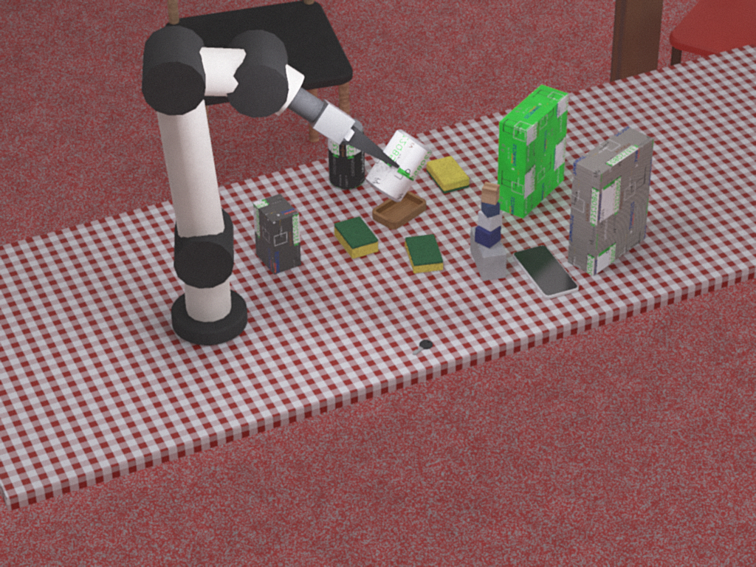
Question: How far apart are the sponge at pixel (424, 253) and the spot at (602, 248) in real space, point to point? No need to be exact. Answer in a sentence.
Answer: The Euclidean distance from the sponge at pixel (424, 253) to the spot at (602, 248) measures 0.3 meters.

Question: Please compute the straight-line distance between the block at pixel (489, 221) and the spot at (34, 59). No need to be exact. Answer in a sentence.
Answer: From the block at pixel (489, 221) to the spot at (34, 59) it is 2.8 meters.

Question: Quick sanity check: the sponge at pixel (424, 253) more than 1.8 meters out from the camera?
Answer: Yep

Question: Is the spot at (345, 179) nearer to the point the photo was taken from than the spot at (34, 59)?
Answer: Yep

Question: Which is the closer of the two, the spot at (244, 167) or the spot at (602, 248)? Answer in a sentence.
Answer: In the depth comparison of the spot at (244, 167) and the spot at (602, 248), the closer one is the spot at (602, 248).

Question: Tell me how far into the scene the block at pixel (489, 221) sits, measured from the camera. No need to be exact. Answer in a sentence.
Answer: The estimated depth of the block at pixel (489, 221) from the camera is 3.8 meters.

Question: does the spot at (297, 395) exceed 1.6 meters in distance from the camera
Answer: Yep

